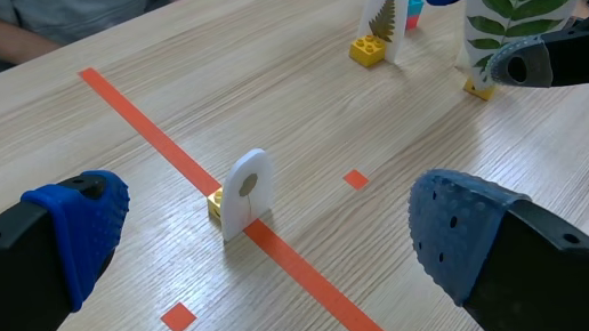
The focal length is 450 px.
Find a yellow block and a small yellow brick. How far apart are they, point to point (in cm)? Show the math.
Yellow block: at (368, 49), depth ≈ 56.1 cm
Small yellow brick: at (486, 94), depth ≈ 52.6 cm
Difference across the image ≈ 14.5 cm
Depth difference = 56.1 - 52.6 = 3.5 cm
Straight-line distance = √(difference across the image² + depth difference²) = √(14.5² + 3.5²) = 14.9 cm
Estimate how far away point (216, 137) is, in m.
0.480
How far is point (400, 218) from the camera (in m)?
0.414
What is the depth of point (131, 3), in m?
0.793
